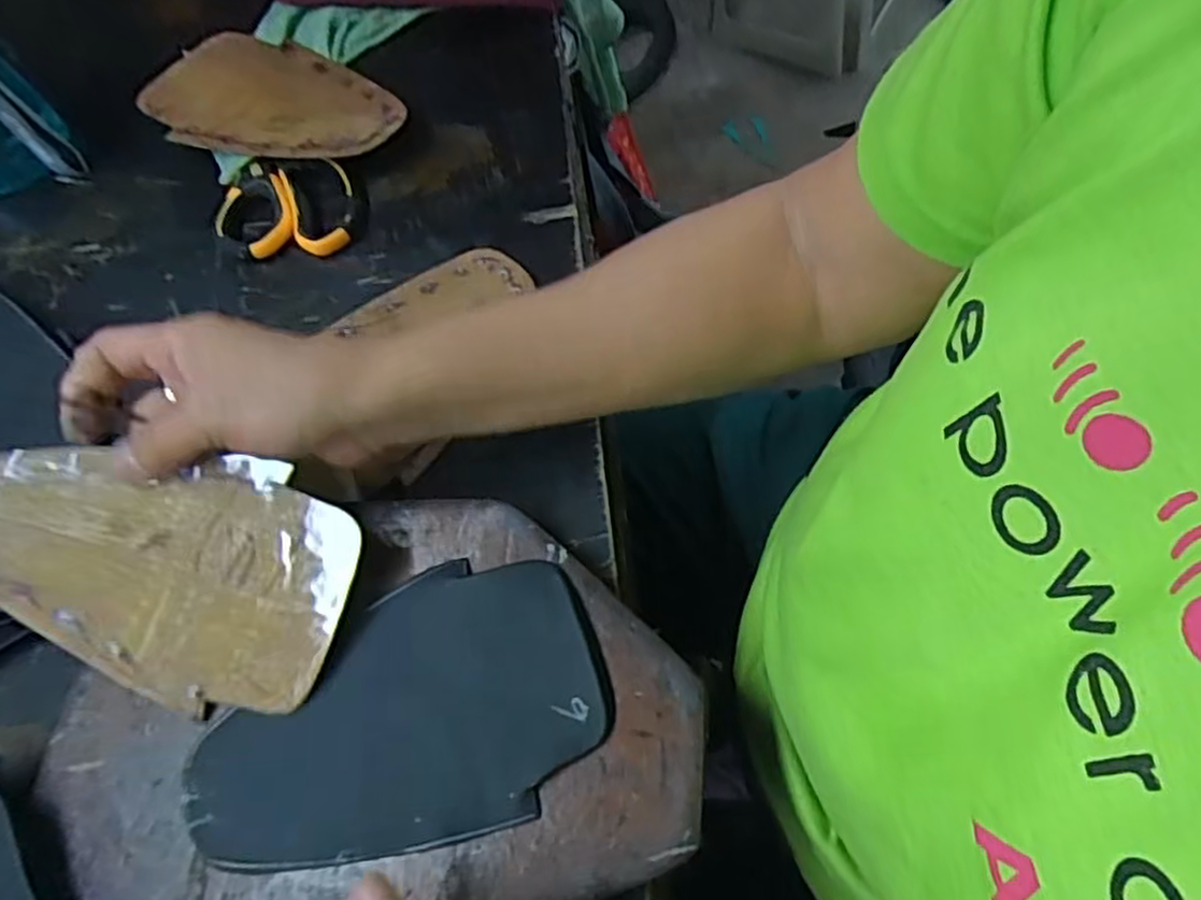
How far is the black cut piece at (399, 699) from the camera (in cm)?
31.9
